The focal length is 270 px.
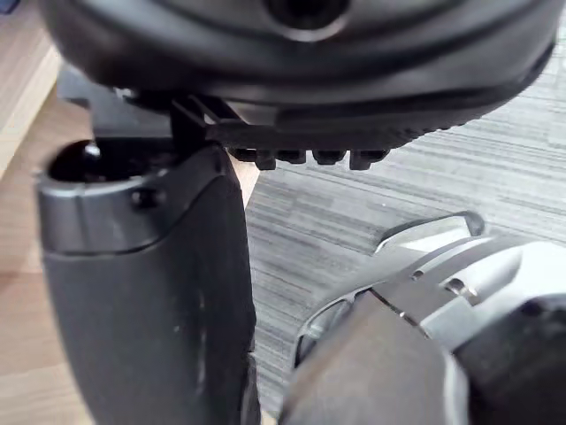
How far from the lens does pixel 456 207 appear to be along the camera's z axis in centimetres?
56.2

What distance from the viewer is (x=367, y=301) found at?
0.272 feet

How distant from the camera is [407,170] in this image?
60.7 centimetres

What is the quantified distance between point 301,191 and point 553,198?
519 millimetres

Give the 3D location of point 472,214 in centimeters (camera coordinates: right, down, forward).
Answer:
(38.2, -0.7, 54.6)

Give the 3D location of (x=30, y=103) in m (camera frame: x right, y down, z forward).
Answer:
(-0.243, -0.109, 0.243)

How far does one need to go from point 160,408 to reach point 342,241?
0.579m

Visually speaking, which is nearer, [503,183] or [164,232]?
[164,232]

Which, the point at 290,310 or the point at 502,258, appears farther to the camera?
the point at 290,310

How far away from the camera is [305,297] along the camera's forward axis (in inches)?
23.99

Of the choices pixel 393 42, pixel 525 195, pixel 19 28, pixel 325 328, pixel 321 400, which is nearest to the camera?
pixel 393 42

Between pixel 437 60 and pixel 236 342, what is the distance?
0.075m

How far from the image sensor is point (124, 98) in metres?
0.049

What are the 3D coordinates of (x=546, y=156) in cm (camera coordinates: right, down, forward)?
(53.4, -12.9, 53.6)

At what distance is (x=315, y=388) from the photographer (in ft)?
0.230

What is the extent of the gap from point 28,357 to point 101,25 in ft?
1.518

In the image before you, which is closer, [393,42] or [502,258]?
[393,42]

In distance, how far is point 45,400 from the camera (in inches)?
11.34

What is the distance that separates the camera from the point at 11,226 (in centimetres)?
32.3

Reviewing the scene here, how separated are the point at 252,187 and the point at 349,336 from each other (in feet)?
2.124

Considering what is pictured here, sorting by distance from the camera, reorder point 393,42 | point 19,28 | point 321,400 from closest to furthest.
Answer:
point 393,42
point 321,400
point 19,28

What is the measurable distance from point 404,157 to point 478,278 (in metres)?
0.609

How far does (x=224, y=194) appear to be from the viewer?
0.066 metres
